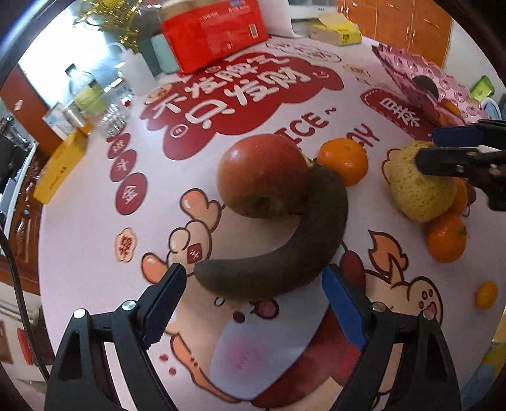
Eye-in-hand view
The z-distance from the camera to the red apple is 0.112 m.
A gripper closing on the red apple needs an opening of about 0.061 m.
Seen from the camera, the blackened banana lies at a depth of 0.121 m.
